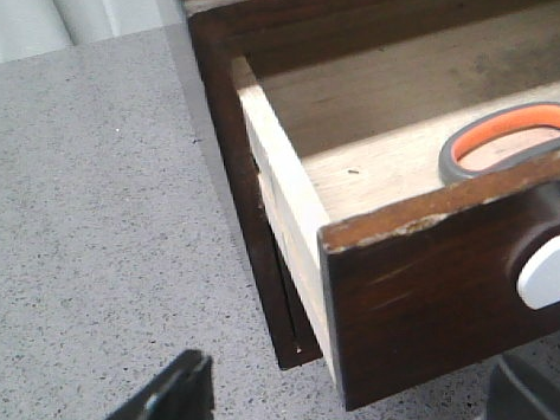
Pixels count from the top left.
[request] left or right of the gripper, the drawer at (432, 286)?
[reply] To grasp the drawer at (432, 286), the jaws have to slide right.
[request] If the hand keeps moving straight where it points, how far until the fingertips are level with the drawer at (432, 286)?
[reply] The fingertips would come level with the drawer at (432, 286) after a forward move of 1.7 inches.
